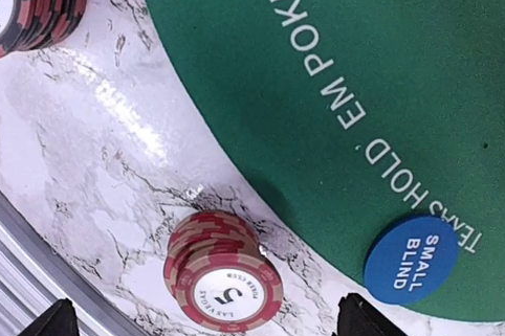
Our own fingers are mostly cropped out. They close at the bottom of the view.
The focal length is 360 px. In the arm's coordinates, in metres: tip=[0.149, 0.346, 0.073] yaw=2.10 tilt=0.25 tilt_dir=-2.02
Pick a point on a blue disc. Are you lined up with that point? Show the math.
Blue disc: pixel (410, 262)
Spot straight below the gripper: (219, 268)
Gap right in the picture ≈ 0.085 m
Gap up in the picture ≈ -0.016 m
Picture right, in the arm's axes = (cos(yaw), sin(yaw)) = (cos(2.10), sin(2.10)) = (-0.505, 0.863)
Picture up, in the arm's axes = (-sin(yaw), cos(yaw)) = (-0.863, -0.505)
Move = gap right * picture right + gap up * picture up = 0.085 * (-0.505, 0.863) + (-0.016) * (-0.863, -0.505) = (-0.029, 0.081) m
Goal = tip + move = (0.149, 0.346) + (-0.029, 0.081) = (0.120, 0.427) m
Length of the move = sqrt((-0.029)^2 + 0.081^2) = 0.086 m
Lined up (within 0.02 m)? 0.086 >= 0.02, so no
